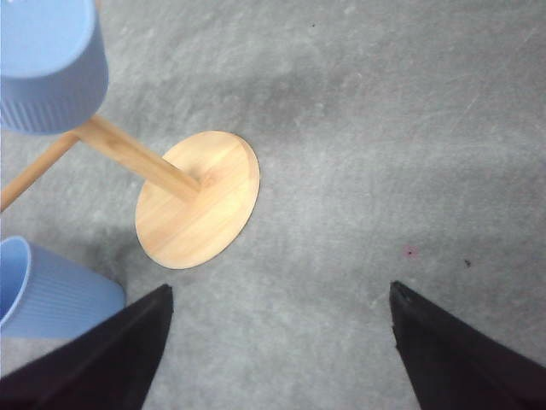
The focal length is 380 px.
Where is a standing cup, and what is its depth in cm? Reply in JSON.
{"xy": [52, 294], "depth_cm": 31.4}
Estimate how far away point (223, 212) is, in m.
0.357
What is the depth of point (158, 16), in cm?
59.7
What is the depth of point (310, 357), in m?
0.277
